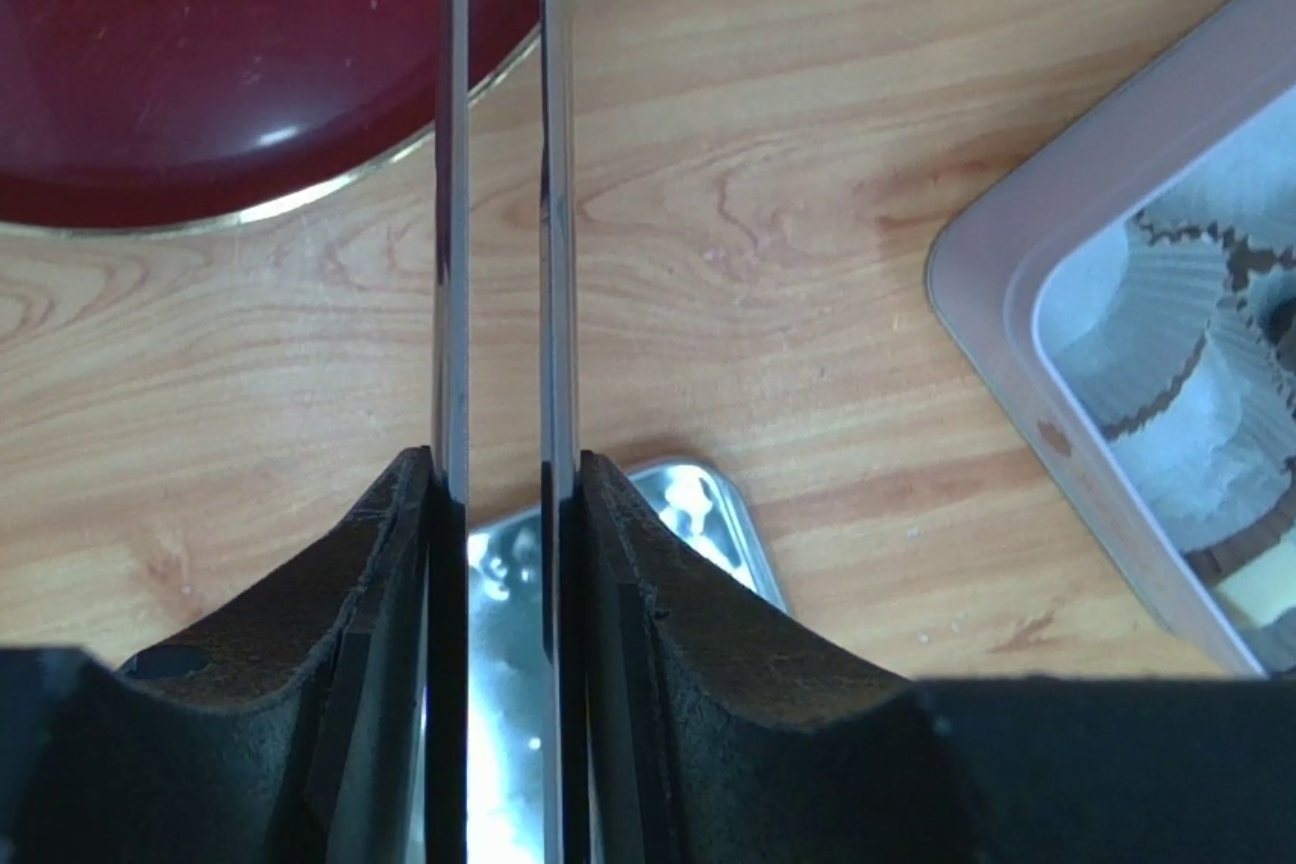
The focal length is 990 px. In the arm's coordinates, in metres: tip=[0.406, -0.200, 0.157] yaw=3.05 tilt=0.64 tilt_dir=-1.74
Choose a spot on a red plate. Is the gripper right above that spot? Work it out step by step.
Red plate: at (97, 5)
Where the gripper would land: (483, 303)
Gap right in the picture ≈ -0.102 m
Gap up in the picture ≈ 0.081 m
Picture right, in the arm's axes = (cos(yaw), sin(yaw)) = (cos(3.05), sin(3.05)) = (-0.996, 0.091)
Picture up, in the arm's axes = (-sin(yaw), cos(yaw)) = (-0.091, -0.996)
Move = gap right × picture right + gap up × picture up = -0.102 × (-0.996, 0.091) + 0.081 × (-0.091, -0.996) = (0.094, -0.090) m
Target = tip + move = (0.406, -0.200) + (0.094, -0.090) = (0.500, -0.290) m
Length of the move = √(0.094² + (-0.090)²) = 0.130 m
Lined up (within 0.02 m)? 0.130 ≥ 0.02, so no
